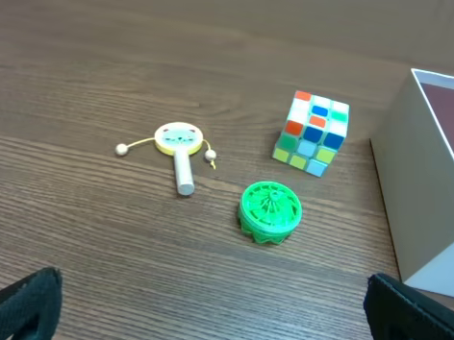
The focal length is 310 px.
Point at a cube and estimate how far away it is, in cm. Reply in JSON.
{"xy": [314, 133], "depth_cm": 29.2}
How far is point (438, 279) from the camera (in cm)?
22.8
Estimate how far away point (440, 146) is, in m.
0.234
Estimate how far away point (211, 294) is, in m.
0.227
